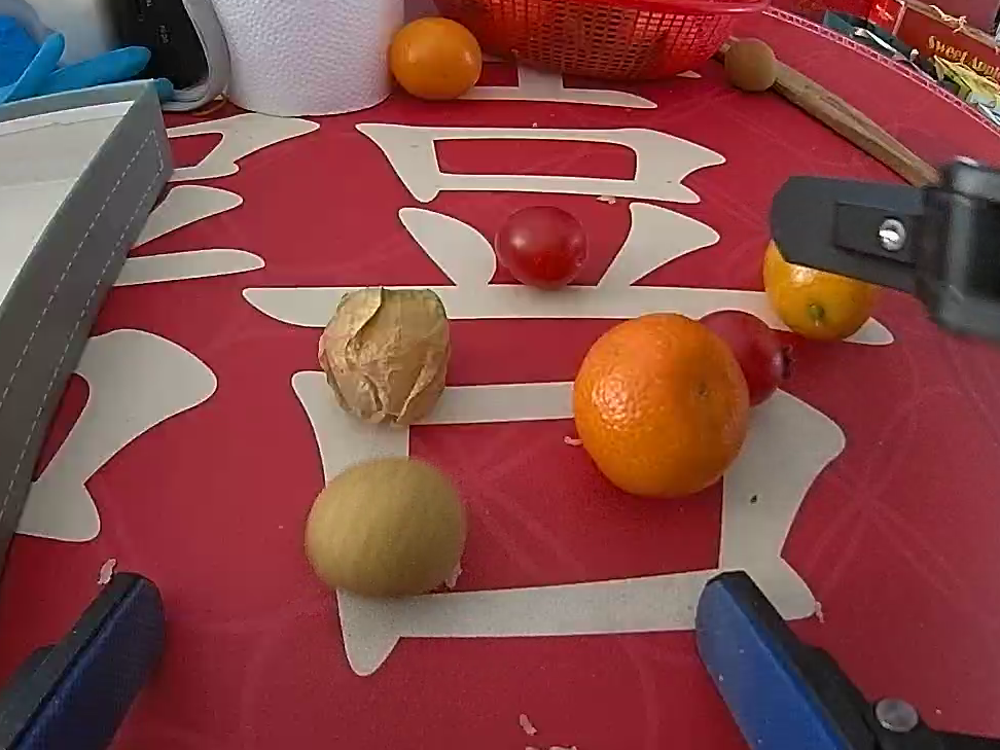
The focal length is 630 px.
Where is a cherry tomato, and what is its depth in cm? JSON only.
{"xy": [540, 244], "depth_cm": 14.7}
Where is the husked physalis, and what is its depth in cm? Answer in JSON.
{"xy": [386, 356], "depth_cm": 11.8}
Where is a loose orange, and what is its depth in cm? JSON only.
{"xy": [435, 56], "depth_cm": 19.7}
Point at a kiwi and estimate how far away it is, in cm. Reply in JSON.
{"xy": [386, 527], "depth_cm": 9.9}
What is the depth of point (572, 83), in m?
0.231
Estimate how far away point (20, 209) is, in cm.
18.1
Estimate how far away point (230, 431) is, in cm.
13.3
